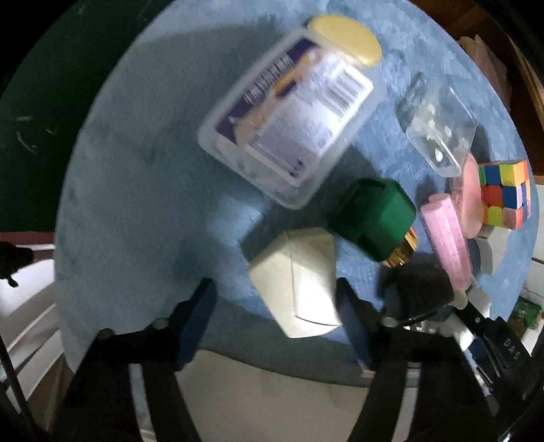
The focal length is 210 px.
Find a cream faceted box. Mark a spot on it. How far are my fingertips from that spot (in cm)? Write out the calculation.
Where the fingertips would meet: at (272, 282), depth: about 13.1 cm
Cream faceted box: at (299, 282), depth: about 10.6 cm
Forward = object depth - fingertip depth = 10.6 - 13.1 = -2.5 cm
Right of the fingertips: about 1.4 cm
Down from the fingertips: about -0.6 cm
Straight-line distance = sqrt(forward^2 + right^2 + down^2) = sqrt((-2.5)^2 + 1.4^2 + (-0.6)^2) = 2.9 cm
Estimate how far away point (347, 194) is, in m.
0.13
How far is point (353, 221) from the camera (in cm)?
11.0
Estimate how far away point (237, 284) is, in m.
0.14
